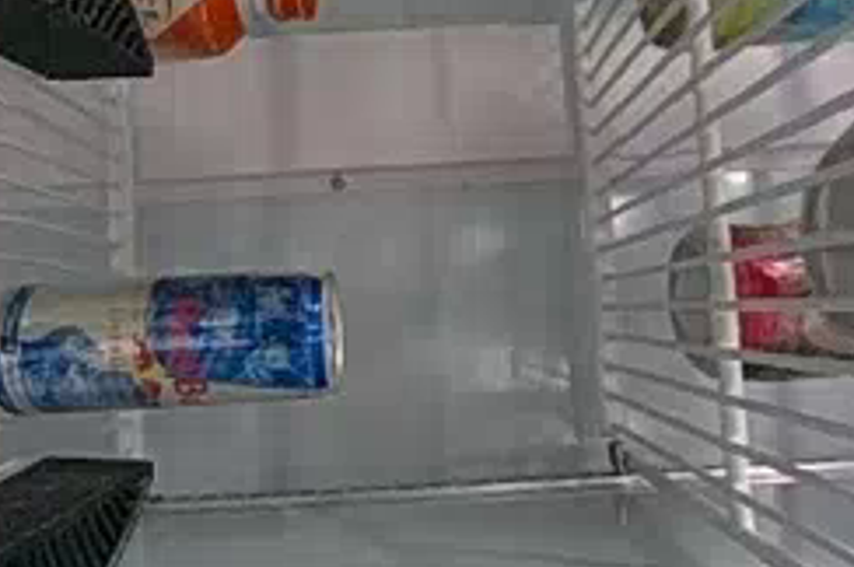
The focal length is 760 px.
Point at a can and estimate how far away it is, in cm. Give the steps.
Location: (204, 341)
Endpoints: (160, 281), (167, 407)
Size in the image = sqrt((167 - 160)^2 + (407 - 281)^2) = 126 px
Real size: about 4.8 cm
Depth = focal length * real size / size in the image = 760 * 4.8 / 126 = 29.0 cm
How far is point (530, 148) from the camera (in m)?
0.457
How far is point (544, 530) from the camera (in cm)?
34.6
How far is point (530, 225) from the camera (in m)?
0.460
